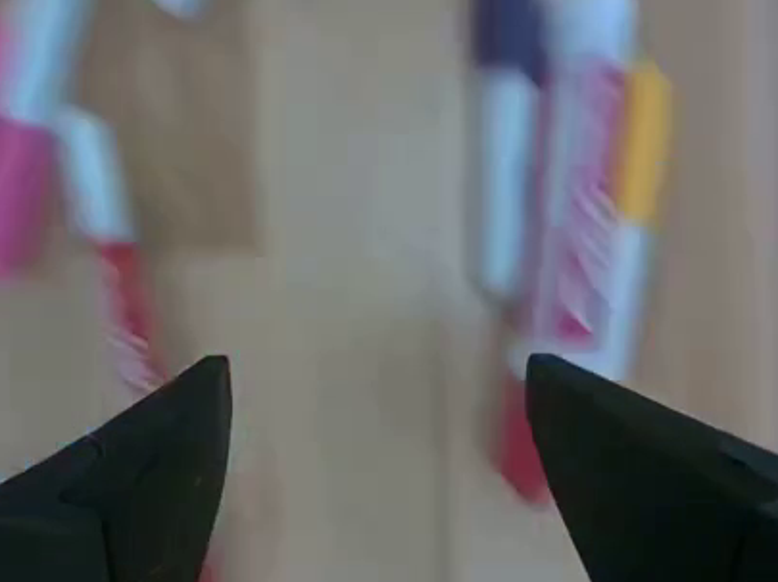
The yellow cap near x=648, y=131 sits 14.6cm from the camera.
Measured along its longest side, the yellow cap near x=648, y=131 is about 3.8cm.
